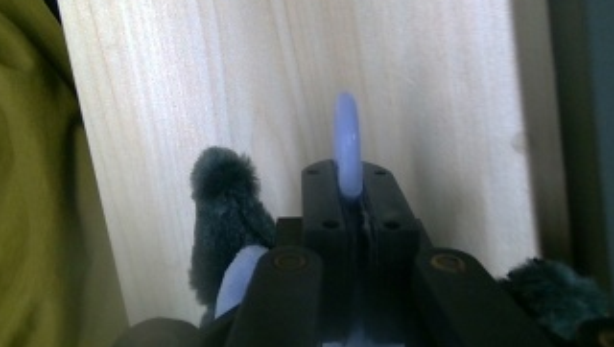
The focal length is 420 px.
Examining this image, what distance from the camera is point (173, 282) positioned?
0.16 meters

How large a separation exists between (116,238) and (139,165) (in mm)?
32

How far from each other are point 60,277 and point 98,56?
0.452ft

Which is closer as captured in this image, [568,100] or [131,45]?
[568,100]

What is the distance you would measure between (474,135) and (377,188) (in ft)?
0.16

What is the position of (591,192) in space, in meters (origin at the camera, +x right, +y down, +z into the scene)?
(0.081, 0.005, 0.117)

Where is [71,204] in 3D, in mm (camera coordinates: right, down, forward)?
(-128, 17, 226)

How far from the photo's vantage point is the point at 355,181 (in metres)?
0.10

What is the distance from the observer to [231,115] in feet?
0.47

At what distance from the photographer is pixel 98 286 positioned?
0.24m

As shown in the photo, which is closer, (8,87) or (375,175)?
(375,175)

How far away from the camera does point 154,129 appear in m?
0.15

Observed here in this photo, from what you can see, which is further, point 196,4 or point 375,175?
point 196,4

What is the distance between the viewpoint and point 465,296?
2.45 inches

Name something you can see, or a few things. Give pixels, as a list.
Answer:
- dark fuzzy ear (221, 198)

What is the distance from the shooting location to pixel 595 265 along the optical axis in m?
0.12

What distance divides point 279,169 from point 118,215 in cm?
6.9

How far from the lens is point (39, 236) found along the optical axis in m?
0.22
